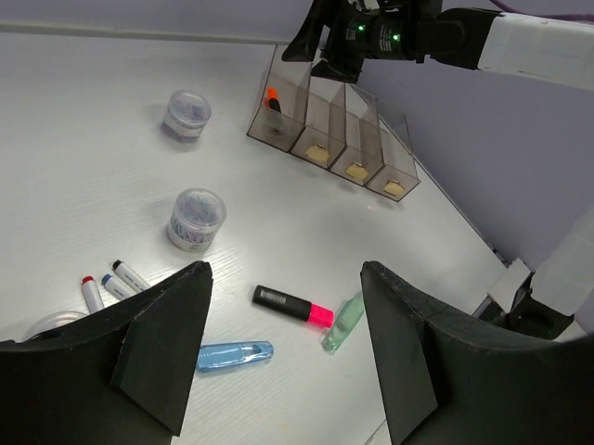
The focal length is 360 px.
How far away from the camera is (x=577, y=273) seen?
439 millimetres

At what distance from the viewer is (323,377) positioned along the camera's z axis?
0.433 m

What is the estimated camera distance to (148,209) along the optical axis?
44.6 centimetres

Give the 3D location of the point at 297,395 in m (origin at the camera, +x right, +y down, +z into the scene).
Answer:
(-0.002, 0.189, 0.407)

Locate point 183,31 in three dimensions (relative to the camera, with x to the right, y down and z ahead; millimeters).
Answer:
(-228, -385, 706)

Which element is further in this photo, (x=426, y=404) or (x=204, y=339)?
(x=204, y=339)

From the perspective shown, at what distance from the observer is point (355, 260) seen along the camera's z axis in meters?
0.567

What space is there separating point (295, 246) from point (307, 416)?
223 mm

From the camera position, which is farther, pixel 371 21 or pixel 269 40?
pixel 269 40

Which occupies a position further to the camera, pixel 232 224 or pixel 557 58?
pixel 232 224

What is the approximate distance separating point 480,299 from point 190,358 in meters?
0.661

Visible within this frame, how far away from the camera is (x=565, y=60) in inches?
14.27

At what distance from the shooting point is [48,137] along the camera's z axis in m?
0.436

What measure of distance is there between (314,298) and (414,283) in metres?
0.205

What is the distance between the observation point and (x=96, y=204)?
41.7 cm

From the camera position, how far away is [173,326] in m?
0.106

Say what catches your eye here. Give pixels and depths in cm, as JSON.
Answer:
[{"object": "pink-and-black highlighter", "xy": [292, 305], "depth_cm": 44.9}, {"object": "light-blue marker", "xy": [236, 355], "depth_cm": 38.9}, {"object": "pale-green translucent tube", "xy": [343, 322], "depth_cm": 48.2}]

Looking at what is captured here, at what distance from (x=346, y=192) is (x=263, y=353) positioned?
1.123 ft
